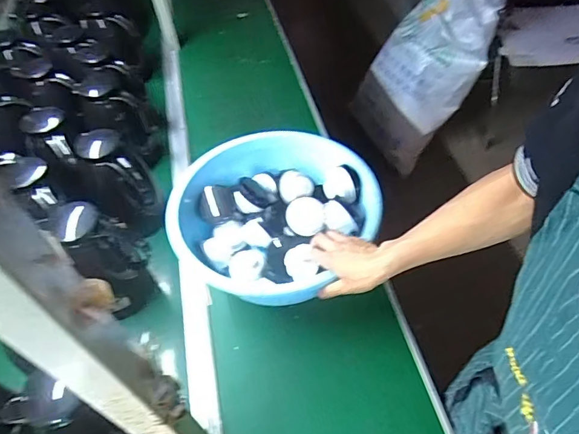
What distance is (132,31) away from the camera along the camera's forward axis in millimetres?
1268

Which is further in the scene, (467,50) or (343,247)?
(467,50)

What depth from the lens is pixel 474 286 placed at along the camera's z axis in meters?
0.704

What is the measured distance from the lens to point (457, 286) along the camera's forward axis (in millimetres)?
708

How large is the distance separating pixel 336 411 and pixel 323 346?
109 mm

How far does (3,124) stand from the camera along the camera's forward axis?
981 mm

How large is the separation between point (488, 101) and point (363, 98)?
22.21 inches

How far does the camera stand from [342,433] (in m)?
0.690

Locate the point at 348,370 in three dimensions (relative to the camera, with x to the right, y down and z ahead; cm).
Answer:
(9.8, 25.5, 74.9)

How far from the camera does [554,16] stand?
6.331ft

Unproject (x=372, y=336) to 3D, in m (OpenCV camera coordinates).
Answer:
(0.145, 0.207, 0.779)

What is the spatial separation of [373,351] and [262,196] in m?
0.354

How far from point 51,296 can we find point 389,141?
2.037 metres

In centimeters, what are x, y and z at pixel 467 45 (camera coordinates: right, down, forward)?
(71.6, -69.0, 180.0)

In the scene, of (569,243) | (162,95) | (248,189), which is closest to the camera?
(569,243)

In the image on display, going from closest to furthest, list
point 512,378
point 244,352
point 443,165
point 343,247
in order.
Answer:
1. point 512,378
2. point 343,247
3. point 244,352
4. point 443,165

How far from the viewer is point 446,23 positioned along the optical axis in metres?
1.815

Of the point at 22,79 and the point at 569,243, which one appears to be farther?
the point at 22,79

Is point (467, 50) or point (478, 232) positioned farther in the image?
point (467, 50)

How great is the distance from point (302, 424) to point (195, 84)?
1.008 metres

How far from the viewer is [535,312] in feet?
1.164

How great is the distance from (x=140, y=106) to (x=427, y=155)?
1460 mm

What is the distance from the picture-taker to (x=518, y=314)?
392mm
